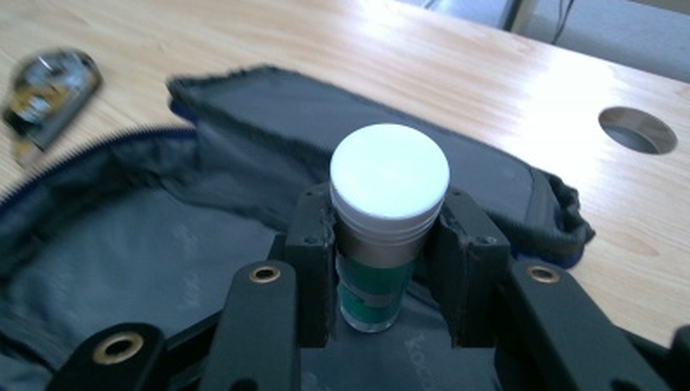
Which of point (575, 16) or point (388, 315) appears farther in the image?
point (575, 16)

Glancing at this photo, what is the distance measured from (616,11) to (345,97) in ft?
6.884

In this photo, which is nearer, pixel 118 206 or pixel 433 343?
pixel 433 343

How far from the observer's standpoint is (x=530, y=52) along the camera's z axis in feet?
1.032

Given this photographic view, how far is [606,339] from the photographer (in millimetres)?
54

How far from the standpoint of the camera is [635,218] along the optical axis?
0.680 ft

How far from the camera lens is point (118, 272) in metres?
0.165

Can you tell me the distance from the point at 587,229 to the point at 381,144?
112 mm

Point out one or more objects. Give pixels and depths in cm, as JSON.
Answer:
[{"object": "open pencil case", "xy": [156, 244], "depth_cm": 17.7}, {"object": "glue stick", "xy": [386, 222], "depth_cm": 7.6}]

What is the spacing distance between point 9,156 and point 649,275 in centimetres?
35.6

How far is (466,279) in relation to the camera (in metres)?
0.075

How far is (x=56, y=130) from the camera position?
226 millimetres

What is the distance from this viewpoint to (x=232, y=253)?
17.7 cm

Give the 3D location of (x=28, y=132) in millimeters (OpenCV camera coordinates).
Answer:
(-183, -37, 218)

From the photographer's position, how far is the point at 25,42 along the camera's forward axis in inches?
11.69

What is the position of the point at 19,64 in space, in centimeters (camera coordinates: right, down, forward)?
(-23.9, -9.6, 27.7)

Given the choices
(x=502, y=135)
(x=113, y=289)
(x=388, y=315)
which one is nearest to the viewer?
(x=388, y=315)

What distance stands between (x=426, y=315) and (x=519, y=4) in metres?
1.497
